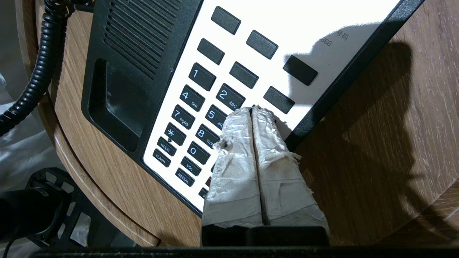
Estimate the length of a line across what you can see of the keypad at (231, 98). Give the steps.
Real size ~ 1.4 cm
Edges: (219, 90), (241, 105)
Size in the image = sqrt((241 - 219)**2 + (105 - 90)**2) = 27 px
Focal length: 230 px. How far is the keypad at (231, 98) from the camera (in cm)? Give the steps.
Distance from the camera = focal length * real size / size in the image = 230 * 1.4 / 27 = 11.9 cm
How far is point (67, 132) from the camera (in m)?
0.25
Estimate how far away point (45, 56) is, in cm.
21.5
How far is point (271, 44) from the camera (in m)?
0.10
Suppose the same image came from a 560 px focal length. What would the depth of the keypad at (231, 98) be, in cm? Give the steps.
Distance from the camera = focal length * real size / size in the image = 560 * 1.4 / 27 = 29.0 cm
